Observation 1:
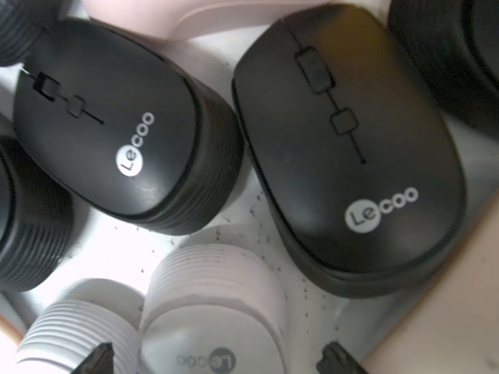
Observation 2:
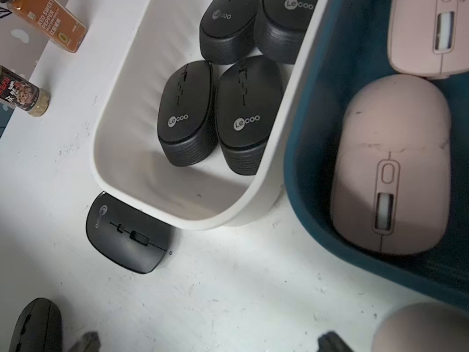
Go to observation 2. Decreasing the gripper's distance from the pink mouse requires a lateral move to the right.
